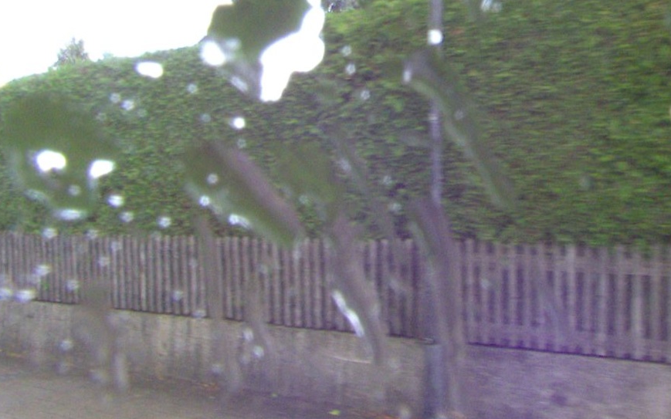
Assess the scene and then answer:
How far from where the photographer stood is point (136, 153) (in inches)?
244

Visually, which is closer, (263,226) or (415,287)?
(415,287)

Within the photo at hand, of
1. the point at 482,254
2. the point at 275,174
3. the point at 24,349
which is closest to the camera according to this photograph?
the point at 482,254

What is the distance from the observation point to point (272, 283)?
5375 millimetres

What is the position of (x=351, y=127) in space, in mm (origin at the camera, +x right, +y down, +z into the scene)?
(115, -507, 4882)

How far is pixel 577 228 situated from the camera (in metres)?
3.95

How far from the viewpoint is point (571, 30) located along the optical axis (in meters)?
3.93

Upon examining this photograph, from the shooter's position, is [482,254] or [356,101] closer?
[482,254]

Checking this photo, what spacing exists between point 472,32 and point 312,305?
201 cm

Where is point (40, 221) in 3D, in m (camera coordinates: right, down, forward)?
(-2.62, 0.11, 7.07)

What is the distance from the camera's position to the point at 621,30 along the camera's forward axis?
12.3 feet

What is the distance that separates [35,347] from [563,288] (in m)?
4.94

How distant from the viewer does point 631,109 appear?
376cm

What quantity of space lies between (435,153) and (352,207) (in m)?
0.80

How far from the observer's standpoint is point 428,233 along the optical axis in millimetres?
4551

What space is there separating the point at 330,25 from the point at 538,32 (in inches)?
61.1

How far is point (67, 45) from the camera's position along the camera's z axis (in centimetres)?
6559

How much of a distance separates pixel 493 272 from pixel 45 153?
439 centimetres

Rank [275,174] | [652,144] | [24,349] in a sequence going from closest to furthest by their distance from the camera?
[652,144] → [275,174] → [24,349]

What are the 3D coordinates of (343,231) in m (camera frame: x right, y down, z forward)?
(0.06, 0.14, 4.99)

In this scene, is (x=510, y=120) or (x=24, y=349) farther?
(x=24, y=349)

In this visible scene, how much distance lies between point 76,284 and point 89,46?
64.3 meters

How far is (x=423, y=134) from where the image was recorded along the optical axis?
4.55 meters
